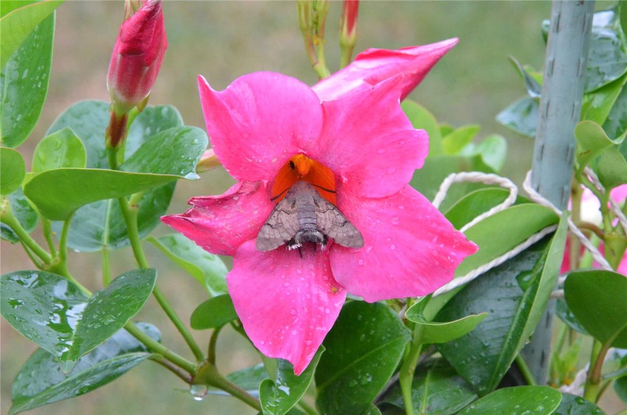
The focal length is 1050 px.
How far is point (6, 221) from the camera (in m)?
0.427
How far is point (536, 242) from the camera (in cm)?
45.6
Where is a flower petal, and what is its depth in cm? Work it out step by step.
Location: (398, 247)
Edges: (330, 252), (473, 243)
Span in the image = √((473 − 330)² + (252 − 243)²) = 143 px
True span ≈ 5.3 cm
Distance from the camera = focal length × true span ÷ span in the image = 1050 × 5.3 ÷ 143 = 38.9 cm
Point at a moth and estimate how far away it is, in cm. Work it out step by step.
Location: (306, 222)
Edges: (266, 220), (358, 231)
Span in the image = √((358 − 266)² + (231 − 220)²) = 93 px
True span ≈ 3.5 cm
Distance from the camera = focal length × true span ÷ span in the image = 1050 × 3.5 ÷ 93 = 39.5 cm
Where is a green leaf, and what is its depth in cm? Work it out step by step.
Location: (500, 321)
Edges: (465, 379), (545, 238)
Span in the image = √((545 − 465)² + (379 − 238)²) = 162 px
True span ≈ 6.9 cm
Distance from the camera = focal length × true span ÷ span in the image = 1050 × 6.9 ÷ 162 = 44.7 cm
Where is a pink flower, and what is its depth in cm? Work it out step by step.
Location: (339, 164)
Edges: (282, 75), (332, 324)
Span in the image = √((332 − 282)² + (324 − 75)²) = 254 px
True span ≈ 9.4 cm
Distance from the camera = focal length × true span ÷ span in the image = 1050 × 9.4 ÷ 254 = 38.9 cm
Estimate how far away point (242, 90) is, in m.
0.377
